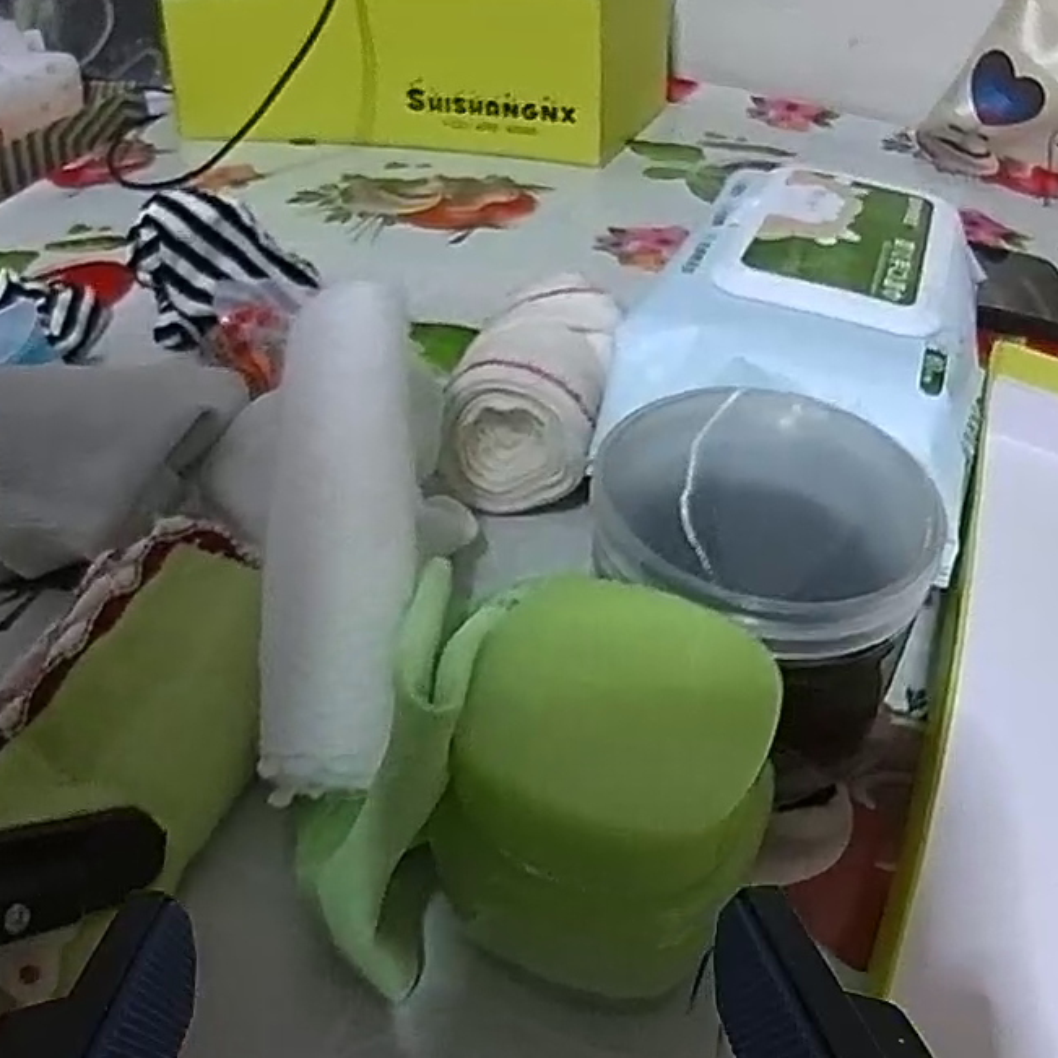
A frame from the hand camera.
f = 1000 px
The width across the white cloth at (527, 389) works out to 3.8 cm.
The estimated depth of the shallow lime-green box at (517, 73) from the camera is 44.2 cm.
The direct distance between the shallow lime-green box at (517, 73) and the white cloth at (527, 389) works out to 30.3 cm.
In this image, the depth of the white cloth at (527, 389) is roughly 23.9 cm.
